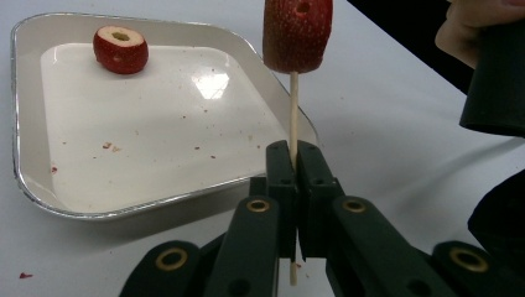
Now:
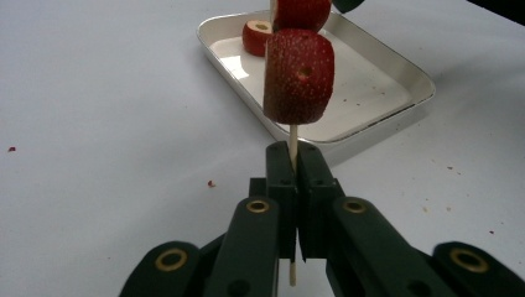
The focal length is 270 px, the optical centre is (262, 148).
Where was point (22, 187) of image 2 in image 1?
out of view
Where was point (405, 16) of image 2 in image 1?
[343, 60]
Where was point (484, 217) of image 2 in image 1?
out of view
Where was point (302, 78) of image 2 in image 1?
moved
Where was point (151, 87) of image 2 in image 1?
out of view
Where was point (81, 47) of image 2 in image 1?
out of view
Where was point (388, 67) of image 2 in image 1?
[281, 114]
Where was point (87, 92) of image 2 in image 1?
out of view
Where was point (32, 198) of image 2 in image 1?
out of view
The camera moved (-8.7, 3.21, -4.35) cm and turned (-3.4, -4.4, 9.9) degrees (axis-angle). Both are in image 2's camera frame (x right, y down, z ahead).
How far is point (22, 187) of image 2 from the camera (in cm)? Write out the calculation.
In image 1: out of view, so can't triangulate
Estimated depth ≈ 12.4 cm
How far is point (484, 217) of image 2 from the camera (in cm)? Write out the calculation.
In image 1: out of view, so can't triangulate
Estimated depth ≈ 15.5 cm
